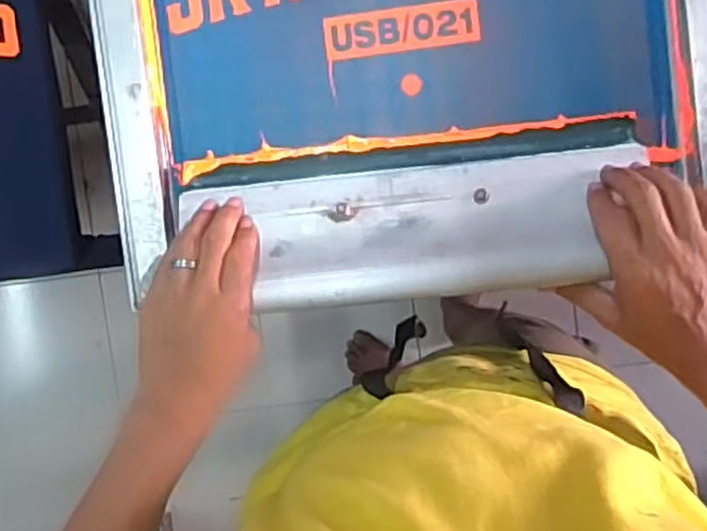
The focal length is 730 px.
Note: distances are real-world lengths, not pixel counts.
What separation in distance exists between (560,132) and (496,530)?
0.324 metres

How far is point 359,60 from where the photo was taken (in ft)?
1.848

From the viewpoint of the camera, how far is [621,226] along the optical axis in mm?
491

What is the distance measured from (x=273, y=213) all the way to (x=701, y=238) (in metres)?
0.293

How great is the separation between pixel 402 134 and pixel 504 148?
0.257 feet

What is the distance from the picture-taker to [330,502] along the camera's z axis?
0.384 m

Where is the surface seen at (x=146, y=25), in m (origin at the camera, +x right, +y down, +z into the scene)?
(-0.160, -0.185, 0.559)

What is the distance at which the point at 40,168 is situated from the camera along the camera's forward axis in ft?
1.918

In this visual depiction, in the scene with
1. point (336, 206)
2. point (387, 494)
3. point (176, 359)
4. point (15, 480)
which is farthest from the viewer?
point (15, 480)

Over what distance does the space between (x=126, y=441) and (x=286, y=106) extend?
27.5cm

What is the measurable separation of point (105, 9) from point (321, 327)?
853mm

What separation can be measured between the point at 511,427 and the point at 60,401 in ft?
4.948

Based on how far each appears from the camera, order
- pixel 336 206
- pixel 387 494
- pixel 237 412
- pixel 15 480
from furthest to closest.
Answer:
pixel 15 480 → pixel 237 412 → pixel 336 206 → pixel 387 494

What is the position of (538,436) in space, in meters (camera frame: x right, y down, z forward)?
(0.103, 0.095, 0.409)

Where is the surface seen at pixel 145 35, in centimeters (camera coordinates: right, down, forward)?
(-16.0, -17.6, 55.7)

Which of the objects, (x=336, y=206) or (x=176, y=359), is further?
(x=336, y=206)

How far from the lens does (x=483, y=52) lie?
0.562 m

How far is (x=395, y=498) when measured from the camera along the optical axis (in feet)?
1.203

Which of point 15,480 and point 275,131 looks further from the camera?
point 15,480

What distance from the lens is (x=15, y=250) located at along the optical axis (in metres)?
0.593

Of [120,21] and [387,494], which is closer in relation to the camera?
[387,494]

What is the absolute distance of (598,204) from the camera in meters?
0.513

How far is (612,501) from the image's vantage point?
0.333 metres
